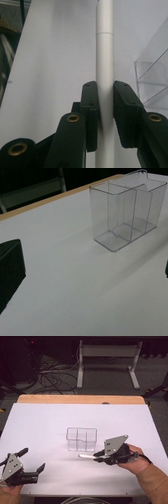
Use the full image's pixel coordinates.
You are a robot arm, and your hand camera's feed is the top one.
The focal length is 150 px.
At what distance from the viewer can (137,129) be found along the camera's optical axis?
7.1 cm

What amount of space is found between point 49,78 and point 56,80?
0.035ft

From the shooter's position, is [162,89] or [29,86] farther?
[29,86]

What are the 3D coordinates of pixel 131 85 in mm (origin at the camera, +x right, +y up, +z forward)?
(76, -2, 241)

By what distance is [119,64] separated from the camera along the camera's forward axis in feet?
0.841

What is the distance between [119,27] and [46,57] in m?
0.159

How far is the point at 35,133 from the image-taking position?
7.36 inches

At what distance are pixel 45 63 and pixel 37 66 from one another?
0.014m

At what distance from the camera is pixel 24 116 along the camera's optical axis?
19.4cm

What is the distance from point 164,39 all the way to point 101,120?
15.0 centimetres

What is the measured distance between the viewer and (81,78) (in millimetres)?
233

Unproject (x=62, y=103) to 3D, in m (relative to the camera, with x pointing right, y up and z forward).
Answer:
(-0.030, -0.027, 0.209)

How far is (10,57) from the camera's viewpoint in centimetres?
28.6

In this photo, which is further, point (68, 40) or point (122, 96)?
point (68, 40)

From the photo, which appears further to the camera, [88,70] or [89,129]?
[88,70]

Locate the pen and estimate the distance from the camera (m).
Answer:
[105, 63], 0.088 m

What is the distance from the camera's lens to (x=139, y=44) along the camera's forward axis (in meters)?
0.287

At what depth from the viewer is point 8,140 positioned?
7.00 inches
